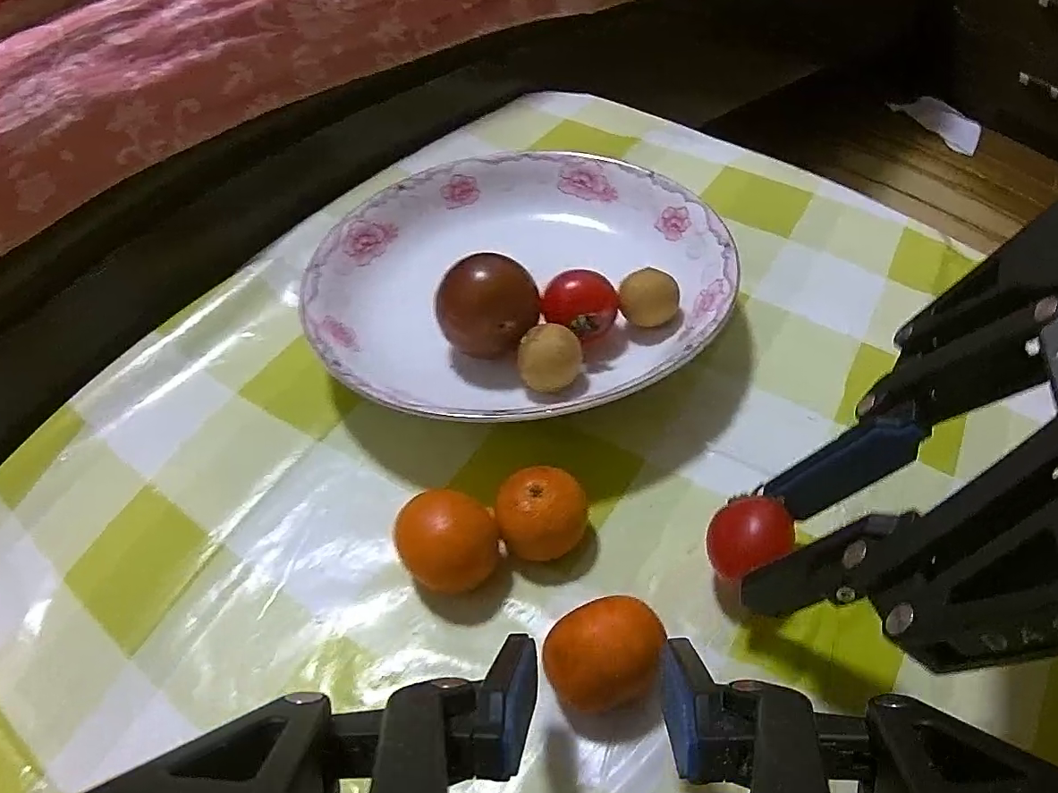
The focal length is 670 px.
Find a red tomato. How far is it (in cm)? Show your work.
Location: (580, 298)
Opposite edges: (549, 283), (614, 321)
Size in pixels = sqrt((614 - 549)**2 + (321 - 283)**2) = 75 px
True size ~ 2.9 cm
Depth = focal length * true size / size in pixels = 670 * 2.9 / 75 = 25.9 cm
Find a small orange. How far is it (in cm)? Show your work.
Location: (600, 653)
Opposite edges: (587, 602), (623, 702)
Size in pixels = sqrt((623 - 587)**2 + (702 - 602)**2) = 106 px
True size ~ 2.7 cm
Depth = focal length * true size / size in pixels = 670 * 2.7 / 106 = 17.1 cm
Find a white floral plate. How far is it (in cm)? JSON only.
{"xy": [550, 209], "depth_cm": 31.2}
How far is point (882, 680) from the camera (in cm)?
19.2
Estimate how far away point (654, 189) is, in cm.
29.5
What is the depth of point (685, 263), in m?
0.282
